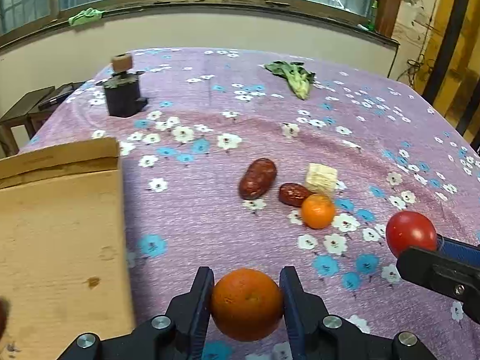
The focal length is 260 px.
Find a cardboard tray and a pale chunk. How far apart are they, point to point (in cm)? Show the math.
Cardboard tray: pixel (51, 235), depth ≈ 18.2 cm
Pale chunk: pixel (321, 178), depth ≈ 24.0 cm
Gap in the image plane ≈ 25.4 cm
Depth gap = 24.0 - 18.2 = 5.8 cm
Straight-line distance = √(gap in the image plane² + depth gap²) = √(25.4² + 5.8²) = 26.1 cm
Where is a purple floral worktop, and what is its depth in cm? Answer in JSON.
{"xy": [184, 226], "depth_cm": 21.8}
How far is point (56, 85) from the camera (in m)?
1.103
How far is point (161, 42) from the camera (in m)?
1.065
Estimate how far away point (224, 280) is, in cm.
10.8
